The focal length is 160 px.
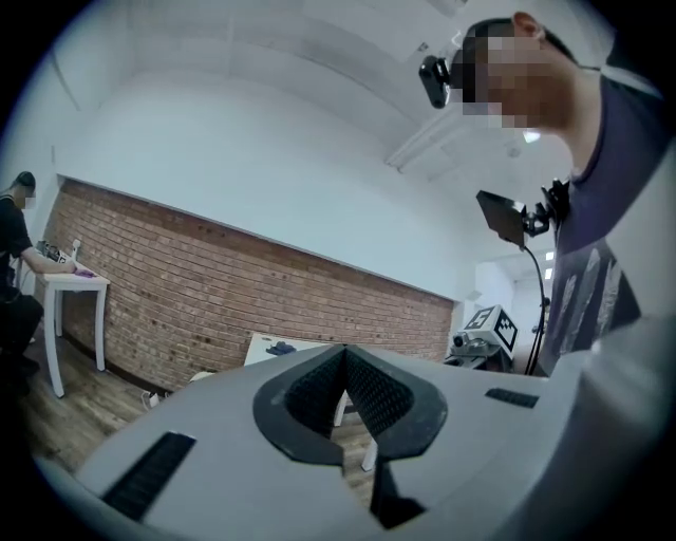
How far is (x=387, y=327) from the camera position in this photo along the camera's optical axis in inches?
61.13

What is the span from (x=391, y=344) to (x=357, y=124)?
252.2 centimetres

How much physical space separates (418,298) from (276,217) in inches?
69.03

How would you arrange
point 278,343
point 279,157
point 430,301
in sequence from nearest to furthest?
1. point 278,343
2. point 279,157
3. point 430,301

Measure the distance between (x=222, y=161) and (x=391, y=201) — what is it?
62.41 inches

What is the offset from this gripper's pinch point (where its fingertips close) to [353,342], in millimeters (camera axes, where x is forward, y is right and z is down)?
(1255, 105, 615)

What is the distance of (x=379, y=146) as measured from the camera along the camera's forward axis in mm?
1641

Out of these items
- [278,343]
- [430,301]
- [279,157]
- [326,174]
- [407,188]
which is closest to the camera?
[278,343]

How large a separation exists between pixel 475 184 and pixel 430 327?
7.156 ft

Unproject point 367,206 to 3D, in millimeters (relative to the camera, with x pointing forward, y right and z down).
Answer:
(1421, 245, -586)

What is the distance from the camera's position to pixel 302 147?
1.21 meters

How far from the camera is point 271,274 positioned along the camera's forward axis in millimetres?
1138

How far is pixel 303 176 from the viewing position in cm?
118.3

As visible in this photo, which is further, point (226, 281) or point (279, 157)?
point (279, 157)

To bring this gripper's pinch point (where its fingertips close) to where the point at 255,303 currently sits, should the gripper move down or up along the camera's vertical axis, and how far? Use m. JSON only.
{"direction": "down", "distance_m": 0.198}

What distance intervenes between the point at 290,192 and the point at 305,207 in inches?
6.47

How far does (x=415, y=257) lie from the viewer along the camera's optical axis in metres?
1.63

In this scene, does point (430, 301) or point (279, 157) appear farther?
point (430, 301)

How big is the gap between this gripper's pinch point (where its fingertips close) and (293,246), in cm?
109.1

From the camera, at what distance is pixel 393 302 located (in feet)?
5.31

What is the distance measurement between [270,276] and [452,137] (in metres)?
2.08

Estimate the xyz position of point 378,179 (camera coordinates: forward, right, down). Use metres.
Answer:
(1.542, 0.402, -0.960)

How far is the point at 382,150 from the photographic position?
1.65 m

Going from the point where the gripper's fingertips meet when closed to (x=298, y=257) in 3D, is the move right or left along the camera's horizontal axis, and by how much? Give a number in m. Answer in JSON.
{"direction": "left", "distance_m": 0.345}

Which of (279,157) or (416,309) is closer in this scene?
(279,157)

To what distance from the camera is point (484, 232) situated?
2.04 metres

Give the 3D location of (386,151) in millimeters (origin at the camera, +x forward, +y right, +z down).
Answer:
(1672, 559, -1456)
